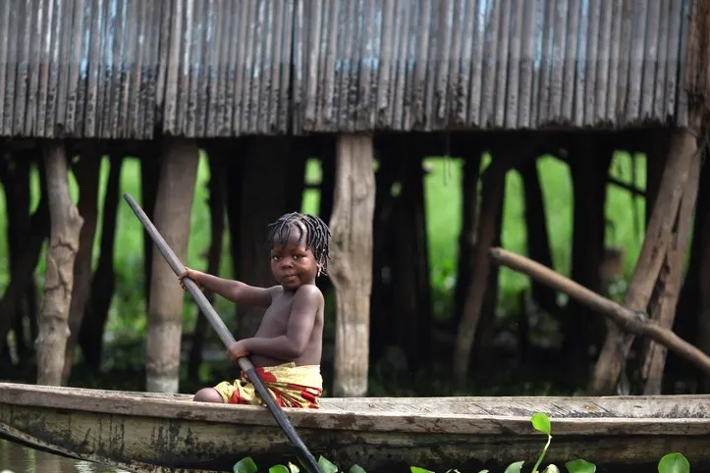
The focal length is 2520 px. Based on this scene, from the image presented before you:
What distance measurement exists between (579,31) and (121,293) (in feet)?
53.1

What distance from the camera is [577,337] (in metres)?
21.9

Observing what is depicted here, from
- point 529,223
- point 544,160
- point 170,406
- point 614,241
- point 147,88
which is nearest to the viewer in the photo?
point 170,406

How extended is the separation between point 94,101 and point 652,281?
11.7 feet

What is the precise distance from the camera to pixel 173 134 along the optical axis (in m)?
14.8

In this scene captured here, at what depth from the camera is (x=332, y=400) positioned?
13.0 metres

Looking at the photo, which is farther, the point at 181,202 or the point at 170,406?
the point at 181,202

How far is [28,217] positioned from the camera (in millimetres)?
20428

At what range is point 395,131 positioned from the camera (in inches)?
604

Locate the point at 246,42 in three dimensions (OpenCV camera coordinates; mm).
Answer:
(-631, -1134, 14750)

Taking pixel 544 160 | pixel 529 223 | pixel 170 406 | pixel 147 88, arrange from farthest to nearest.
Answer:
1. pixel 544 160
2. pixel 529 223
3. pixel 147 88
4. pixel 170 406

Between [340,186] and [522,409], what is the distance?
7.79ft

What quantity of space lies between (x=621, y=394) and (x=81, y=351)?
779 cm

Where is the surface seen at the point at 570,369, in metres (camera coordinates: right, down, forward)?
(1.80, 1.12, 21.18)

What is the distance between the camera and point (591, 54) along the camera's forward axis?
1484 centimetres

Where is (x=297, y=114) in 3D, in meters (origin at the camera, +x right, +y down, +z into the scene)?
(-0.34, -0.72, 14.82)

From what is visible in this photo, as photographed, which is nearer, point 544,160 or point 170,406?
point 170,406

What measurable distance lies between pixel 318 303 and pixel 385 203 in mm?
10155

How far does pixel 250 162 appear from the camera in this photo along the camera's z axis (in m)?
18.2

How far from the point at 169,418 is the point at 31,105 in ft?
14.4

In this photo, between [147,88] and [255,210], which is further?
[255,210]

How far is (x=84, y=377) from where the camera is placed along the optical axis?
751 inches

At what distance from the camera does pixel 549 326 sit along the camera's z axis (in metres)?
27.5
